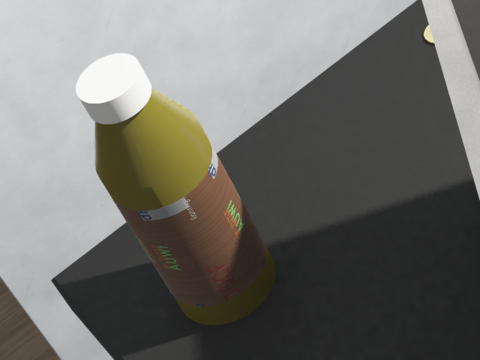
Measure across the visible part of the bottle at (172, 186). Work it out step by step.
Actual size ≈ 5.0 cm
Opposite edges: (122, 215), (220, 160)
Size in the image = √((220 − 122)² + (215 − 160)²) = 112 px
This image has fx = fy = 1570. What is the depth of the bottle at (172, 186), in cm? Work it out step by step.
Depth = focal length × actual size / size in the image = 1570 × 5.0 / 112 = 70.1 cm
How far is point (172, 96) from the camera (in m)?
1.22
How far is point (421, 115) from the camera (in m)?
0.80
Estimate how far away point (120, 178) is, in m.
0.69
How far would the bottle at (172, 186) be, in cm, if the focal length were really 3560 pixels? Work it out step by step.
Depth = focal length × actual size / size in the image = 3560 × 5.0 / 112 = 158.9 cm
